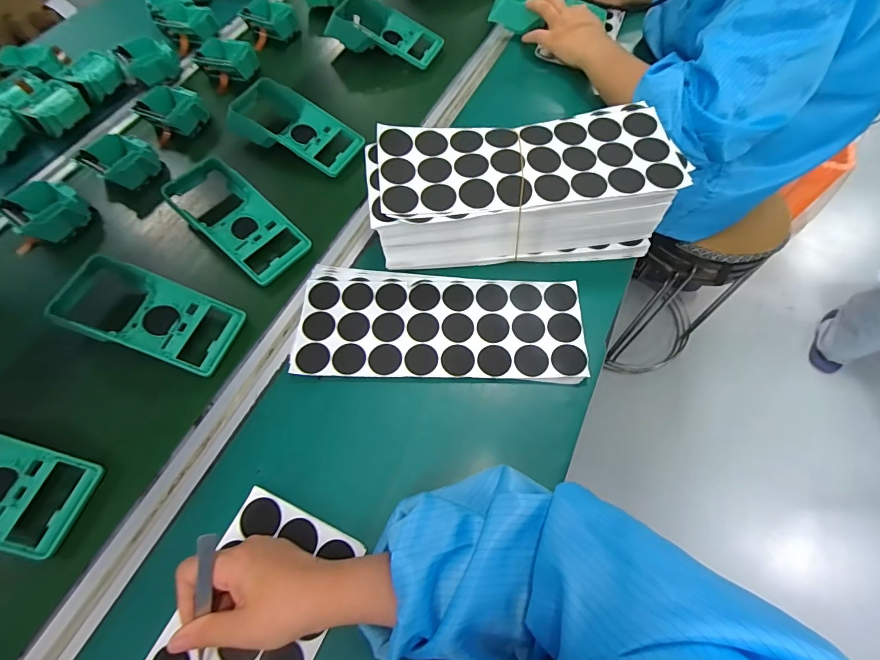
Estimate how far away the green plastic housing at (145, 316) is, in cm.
42.7
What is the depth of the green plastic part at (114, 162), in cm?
56.1
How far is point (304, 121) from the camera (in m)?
0.547
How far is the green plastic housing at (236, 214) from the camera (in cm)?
49.7
